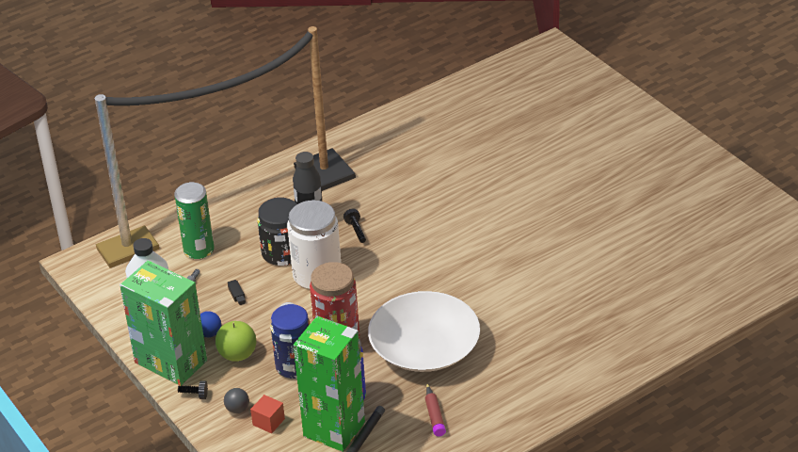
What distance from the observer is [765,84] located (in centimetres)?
446.8

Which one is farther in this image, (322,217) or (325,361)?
(322,217)

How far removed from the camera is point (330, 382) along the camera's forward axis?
8.636 ft

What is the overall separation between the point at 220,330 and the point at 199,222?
0.235 metres

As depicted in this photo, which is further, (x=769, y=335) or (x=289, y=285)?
(x=769, y=335)

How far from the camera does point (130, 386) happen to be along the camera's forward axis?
3.762 metres

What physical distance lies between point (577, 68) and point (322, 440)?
1053mm

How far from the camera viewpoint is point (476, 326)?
2.866 m

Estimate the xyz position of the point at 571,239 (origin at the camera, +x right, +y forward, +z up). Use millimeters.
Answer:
(295, 3070, -23)

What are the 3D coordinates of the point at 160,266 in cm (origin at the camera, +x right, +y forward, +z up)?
(-37.2, 280.0, -6.4)

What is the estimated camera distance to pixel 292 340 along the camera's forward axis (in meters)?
2.783

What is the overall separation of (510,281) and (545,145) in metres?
0.369

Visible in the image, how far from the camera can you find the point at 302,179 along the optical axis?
3.037 m

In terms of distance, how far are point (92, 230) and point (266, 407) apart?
1508 millimetres

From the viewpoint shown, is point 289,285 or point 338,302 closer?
point 338,302

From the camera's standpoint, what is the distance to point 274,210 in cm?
300.7

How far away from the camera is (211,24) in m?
4.763

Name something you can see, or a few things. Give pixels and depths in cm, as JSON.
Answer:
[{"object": "box", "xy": [164, 322], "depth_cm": 276.0}, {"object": "bolt", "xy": [353, 220], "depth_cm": 310.0}]
